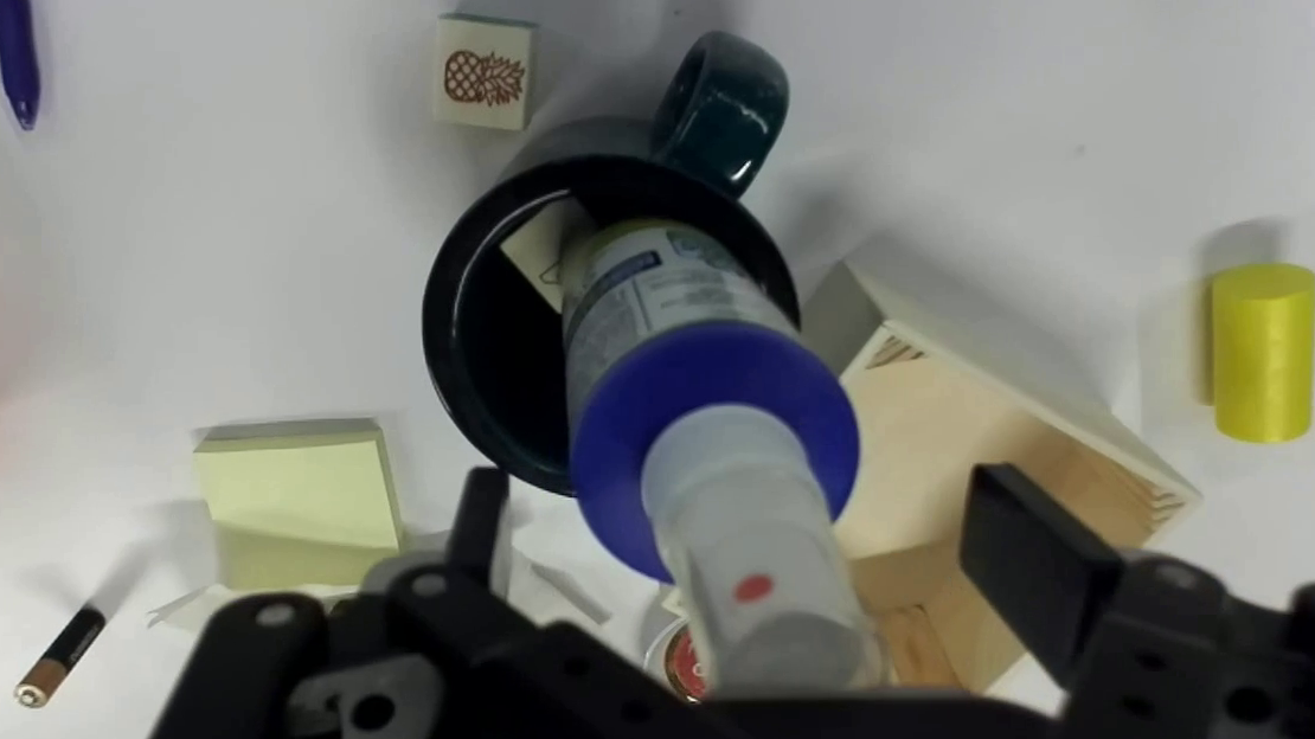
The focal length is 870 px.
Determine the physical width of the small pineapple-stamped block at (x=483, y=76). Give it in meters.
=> about 0.031 meters
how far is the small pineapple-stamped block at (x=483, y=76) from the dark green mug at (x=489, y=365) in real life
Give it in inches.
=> about 3.6 inches
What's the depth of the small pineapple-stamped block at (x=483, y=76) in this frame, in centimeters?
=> about 27.0 centimeters
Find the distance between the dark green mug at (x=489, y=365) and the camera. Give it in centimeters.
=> about 26.2 centimeters
